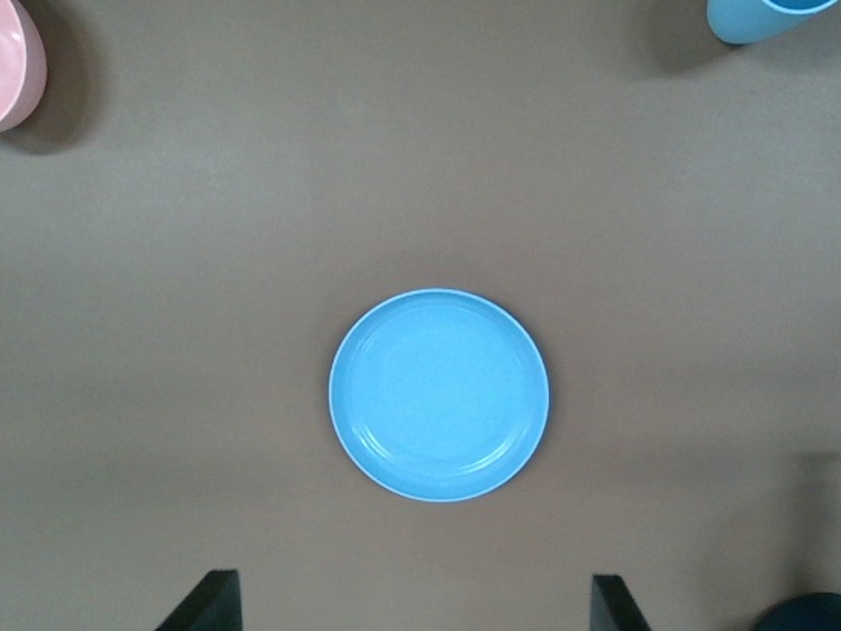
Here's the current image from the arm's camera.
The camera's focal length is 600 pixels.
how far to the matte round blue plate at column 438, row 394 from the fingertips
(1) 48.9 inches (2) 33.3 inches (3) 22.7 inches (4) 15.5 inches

4

